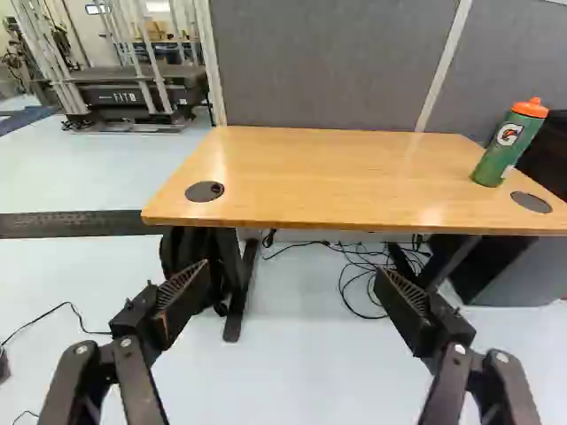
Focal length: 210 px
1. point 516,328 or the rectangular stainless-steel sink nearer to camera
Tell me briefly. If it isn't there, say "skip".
skip
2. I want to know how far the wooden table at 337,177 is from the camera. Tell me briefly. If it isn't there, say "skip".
I'd estimate 58.6 centimeters.
